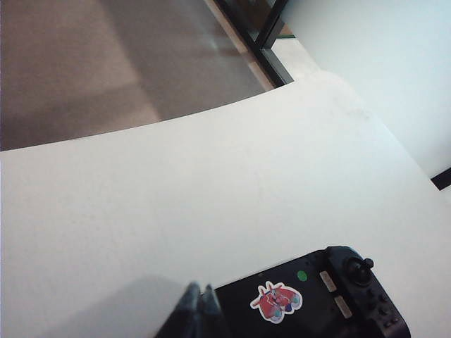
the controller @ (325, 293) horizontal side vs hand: right
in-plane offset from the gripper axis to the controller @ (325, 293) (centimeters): right 10; down 17
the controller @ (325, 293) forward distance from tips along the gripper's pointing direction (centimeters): 15
